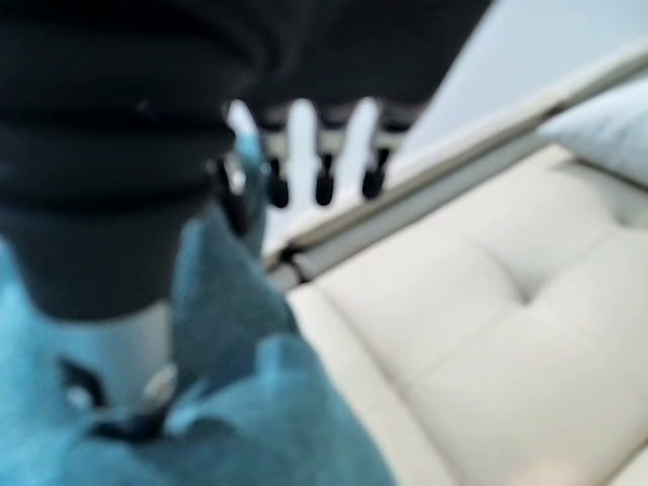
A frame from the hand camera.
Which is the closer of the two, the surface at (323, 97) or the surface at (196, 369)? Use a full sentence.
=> Looking at the surface at (323, 97) and the surface at (196, 369), what sits nearer the lens is the surface at (323, 97).
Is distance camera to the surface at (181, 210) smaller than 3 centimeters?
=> no
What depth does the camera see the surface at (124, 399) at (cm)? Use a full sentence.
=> The surface at (124, 399) lies at roughly 8.4 centimeters from the camera.
